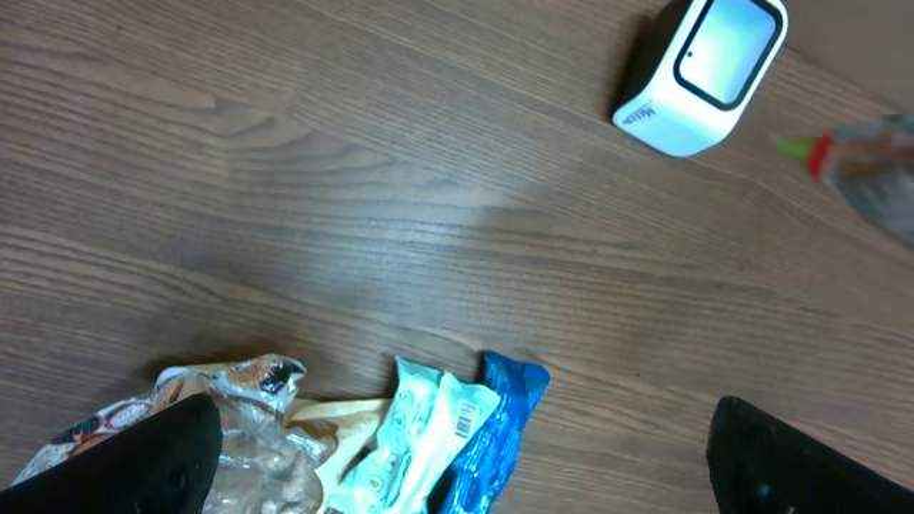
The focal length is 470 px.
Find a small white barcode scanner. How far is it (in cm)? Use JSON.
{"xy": [711, 40], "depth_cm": 36.4}
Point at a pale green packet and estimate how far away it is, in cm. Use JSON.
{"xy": [443, 407], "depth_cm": 32.6}
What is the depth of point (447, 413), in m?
0.327
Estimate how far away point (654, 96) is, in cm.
37.3
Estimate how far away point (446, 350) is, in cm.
37.6
